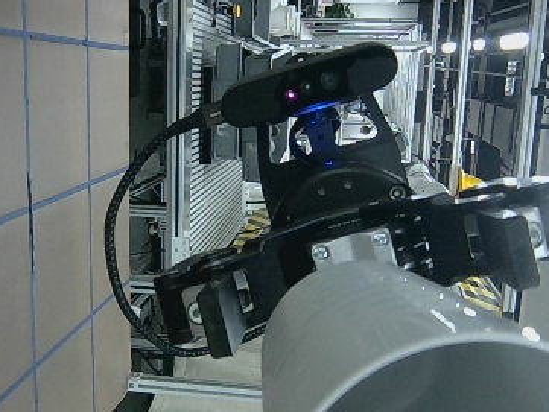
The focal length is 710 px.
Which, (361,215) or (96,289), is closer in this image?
(361,215)

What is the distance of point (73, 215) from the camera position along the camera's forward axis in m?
1.15

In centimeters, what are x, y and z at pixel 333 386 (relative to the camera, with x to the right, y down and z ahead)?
(1.1, 3.3, 12.8)

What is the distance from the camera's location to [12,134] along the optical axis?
91.3 centimetres

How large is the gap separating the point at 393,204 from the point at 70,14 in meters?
0.94

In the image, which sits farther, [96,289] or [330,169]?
[96,289]

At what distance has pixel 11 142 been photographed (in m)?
0.91

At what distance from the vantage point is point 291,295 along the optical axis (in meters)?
0.20

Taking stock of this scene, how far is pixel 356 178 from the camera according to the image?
0.31 m

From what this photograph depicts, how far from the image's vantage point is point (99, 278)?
1.29 m

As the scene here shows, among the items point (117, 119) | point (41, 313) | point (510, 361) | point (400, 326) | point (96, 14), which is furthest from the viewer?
point (117, 119)

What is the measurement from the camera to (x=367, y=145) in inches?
12.93

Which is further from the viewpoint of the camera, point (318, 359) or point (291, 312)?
point (291, 312)

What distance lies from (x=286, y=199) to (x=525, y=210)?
105 mm

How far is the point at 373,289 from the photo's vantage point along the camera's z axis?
16.9 centimetres

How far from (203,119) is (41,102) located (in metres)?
0.71

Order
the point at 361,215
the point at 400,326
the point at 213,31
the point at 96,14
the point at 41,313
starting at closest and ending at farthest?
the point at 400,326, the point at 361,215, the point at 41,313, the point at 96,14, the point at 213,31

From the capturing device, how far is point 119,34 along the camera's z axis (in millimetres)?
1333

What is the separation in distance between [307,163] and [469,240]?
0.308 ft

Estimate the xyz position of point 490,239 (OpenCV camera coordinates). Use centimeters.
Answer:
(7.2, 1.1, 24.3)

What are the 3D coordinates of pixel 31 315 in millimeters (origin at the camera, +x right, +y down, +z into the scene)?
(-354, 160, 1000)

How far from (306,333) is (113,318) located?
1275 mm

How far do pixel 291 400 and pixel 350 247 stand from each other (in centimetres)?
13.2
